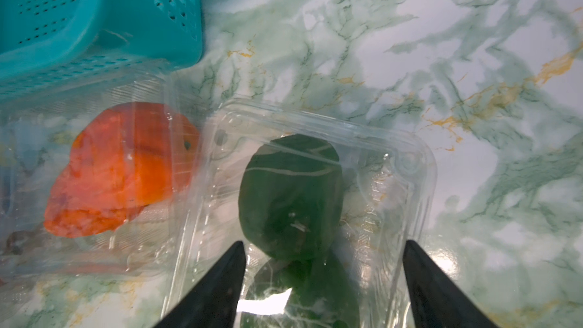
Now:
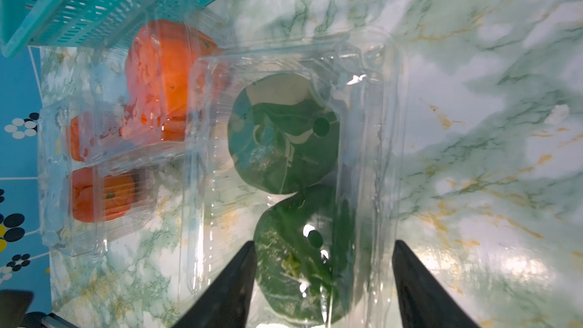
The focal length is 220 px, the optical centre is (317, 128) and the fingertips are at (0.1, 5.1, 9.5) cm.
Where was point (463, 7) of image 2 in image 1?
[329, 87]
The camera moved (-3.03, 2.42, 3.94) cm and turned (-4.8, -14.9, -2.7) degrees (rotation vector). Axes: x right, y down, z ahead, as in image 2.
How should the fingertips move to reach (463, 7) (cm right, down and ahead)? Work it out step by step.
Same point in image 1: (329, 87)
Lens distortion: small
Without the rotation = (329, 87) rotated by (4.8, 14.9, 2.7) degrees = (392, 67)
Parallax in x = 392 - 463 = -71 px
Pixels from centre = 392 - 317 = 75 px
Depth = (focal length * move right - pixels from centre * move ahead) / parallax = (220 * (-3.03) - 75 * 3.94) / (-71) = (-666.6 - 295.5) / (-71) = -962.1 / (-71) = 13.6 cm
Right of the camera ≈ 9.0 cm
Down from the camera ≈ -7.0 cm
From the fingertips = (right, down, depth) - fingertips = (9.0, -7.0, 13.6) - (0.1, 5.1, 9.5) = (8.9, -12.1, 4.1) cm
If I closed now, would that point be between the fingertips? no
